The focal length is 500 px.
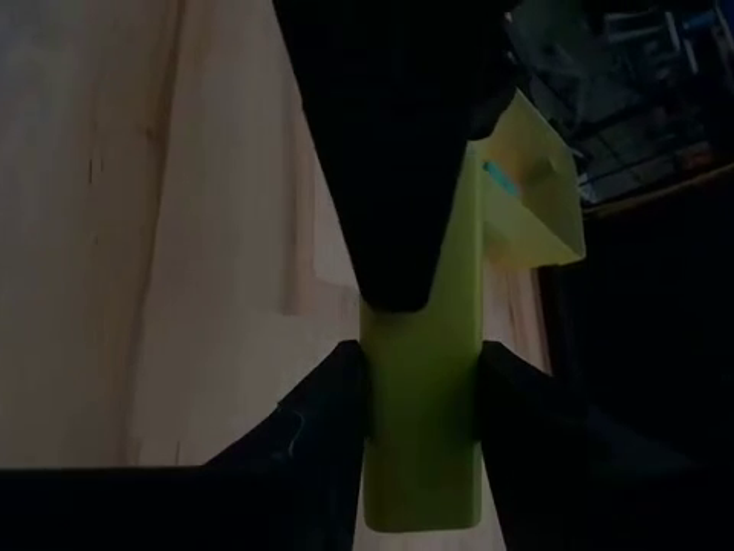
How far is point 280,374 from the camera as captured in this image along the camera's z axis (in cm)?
25.6

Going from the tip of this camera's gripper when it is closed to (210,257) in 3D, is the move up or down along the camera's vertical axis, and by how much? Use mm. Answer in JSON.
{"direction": "up", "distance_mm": 28}

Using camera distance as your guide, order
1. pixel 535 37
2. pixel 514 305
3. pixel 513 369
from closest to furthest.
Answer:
1. pixel 513 369
2. pixel 514 305
3. pixel 535 37

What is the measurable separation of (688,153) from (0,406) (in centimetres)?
340.1

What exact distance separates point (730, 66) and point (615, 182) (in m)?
0.905

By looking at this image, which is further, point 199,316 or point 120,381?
point 199,316

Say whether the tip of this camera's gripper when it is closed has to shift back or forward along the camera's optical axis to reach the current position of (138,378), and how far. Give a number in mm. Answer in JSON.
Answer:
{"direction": "forward", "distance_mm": 97}

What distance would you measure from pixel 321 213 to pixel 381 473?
0.748 ft

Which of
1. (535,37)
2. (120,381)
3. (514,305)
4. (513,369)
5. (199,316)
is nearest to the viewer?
(513,369)

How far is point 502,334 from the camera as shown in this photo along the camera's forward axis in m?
0.427

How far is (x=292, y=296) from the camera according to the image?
27.5 cm

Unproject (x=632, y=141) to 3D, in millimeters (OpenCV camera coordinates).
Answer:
(1654, -833, 3061)

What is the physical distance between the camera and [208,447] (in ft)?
0.717

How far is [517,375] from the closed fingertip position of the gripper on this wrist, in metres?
0.028

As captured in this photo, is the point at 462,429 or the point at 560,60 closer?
the point at 462,429

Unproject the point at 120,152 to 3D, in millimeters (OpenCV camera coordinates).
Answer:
(-113, -56, 226)

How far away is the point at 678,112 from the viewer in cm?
274.9

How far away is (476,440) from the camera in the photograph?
3.83 inches

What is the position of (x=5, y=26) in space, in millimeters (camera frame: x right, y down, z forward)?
(-150, -103, 206)

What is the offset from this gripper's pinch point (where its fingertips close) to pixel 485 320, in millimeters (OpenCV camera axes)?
(88, 18, 304)

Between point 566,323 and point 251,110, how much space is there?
1.180 ft

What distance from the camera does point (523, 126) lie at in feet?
1.475

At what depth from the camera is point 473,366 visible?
9.7cm

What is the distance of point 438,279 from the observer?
9.6 cm

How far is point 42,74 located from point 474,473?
0.762 ft

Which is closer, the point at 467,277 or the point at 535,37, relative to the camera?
the point at 467,277

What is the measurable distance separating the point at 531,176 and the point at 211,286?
1.191ft
